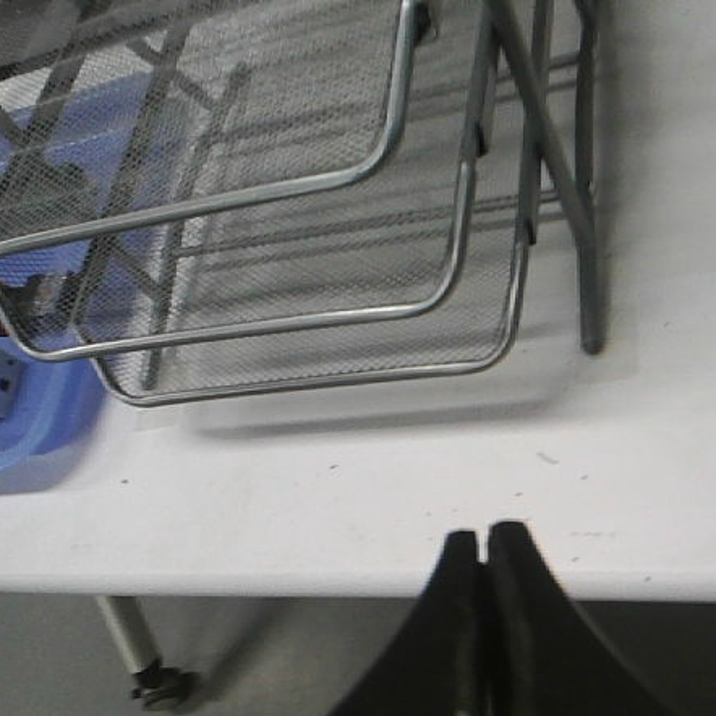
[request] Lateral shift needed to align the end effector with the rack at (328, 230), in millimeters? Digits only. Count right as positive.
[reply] -98
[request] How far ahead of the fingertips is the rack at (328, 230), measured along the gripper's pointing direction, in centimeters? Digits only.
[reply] 38.5
